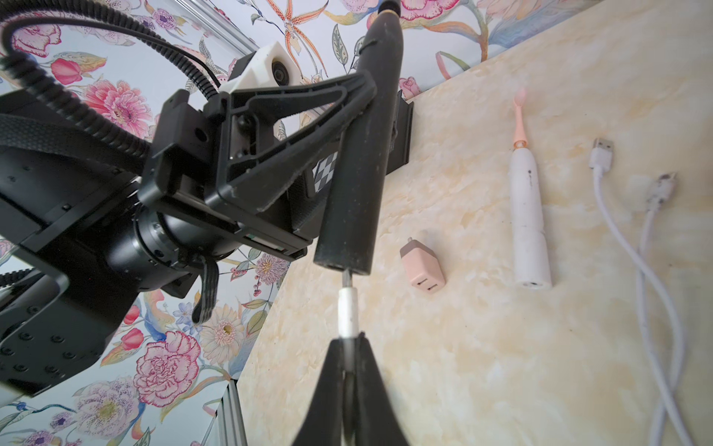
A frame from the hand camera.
How wide is the pink charger at <422, 265> from the gripper's point of view (cm)? Tell me briefly.
Somewhere near 4.1 cm.
distance camera the pink charger at <422, 265>
Use cm. Tell me briefly.
It's 26.8 cm away.
